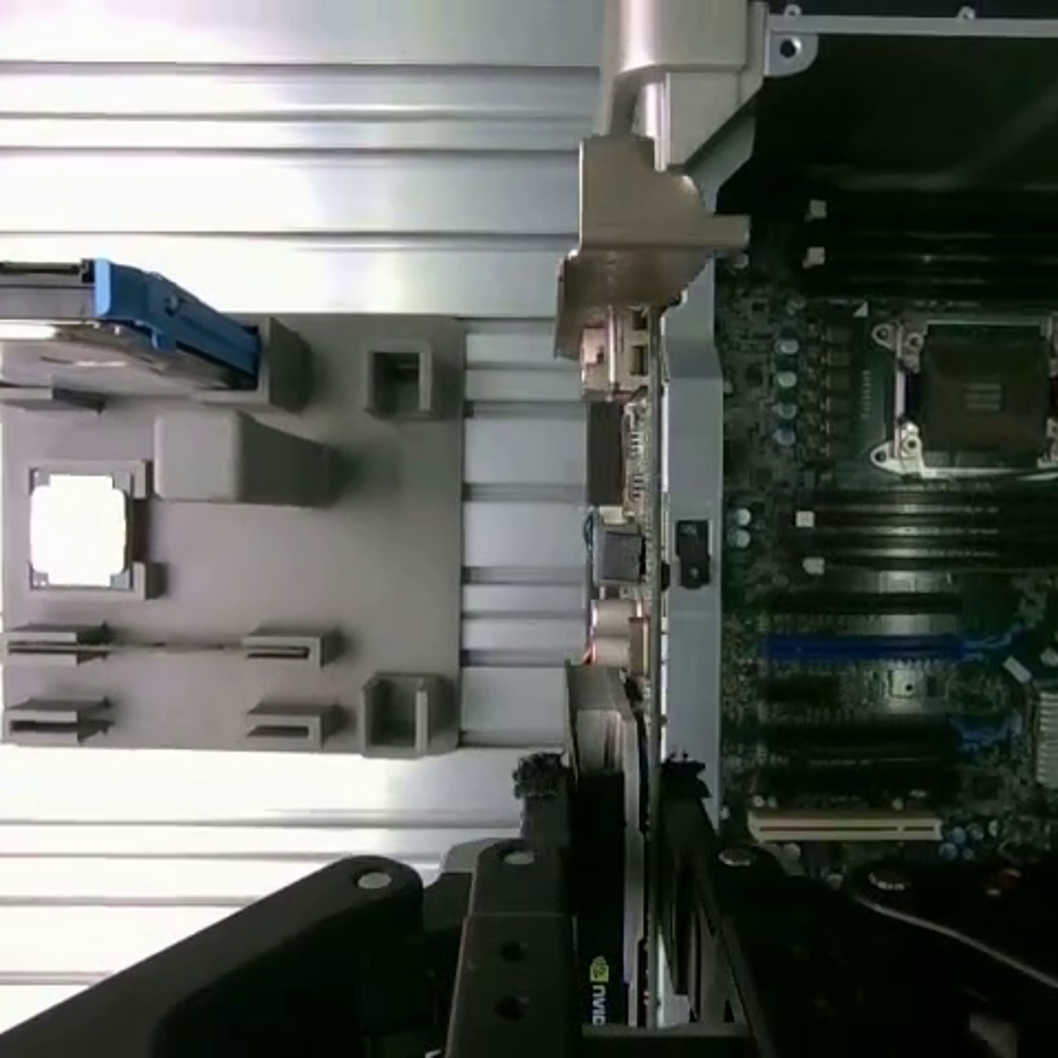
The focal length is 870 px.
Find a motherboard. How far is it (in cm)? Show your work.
Location: (997, 583)
Opposite edges: (992, 197), (992, 858)
Span in the image = 858 - 197 = 661 px
Physical span: about 30.9 cm
Depth = focal length * physical span / span in the image = 870 * 30.9 / 661 = 40.7 cm
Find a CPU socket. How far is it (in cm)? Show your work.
Location: (984, 391)
Opposite edges: (976, 318), (976, 474)
Span in the image = 474 - 318 = 156 px
Physical span: about 7.2 cm
Depth = focal length * physical span / span in the image = 870 * 7.2 / 156 = 40.2 cm
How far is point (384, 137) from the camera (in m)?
0.413
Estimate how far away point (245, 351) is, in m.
0.362
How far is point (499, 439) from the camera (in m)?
0.417
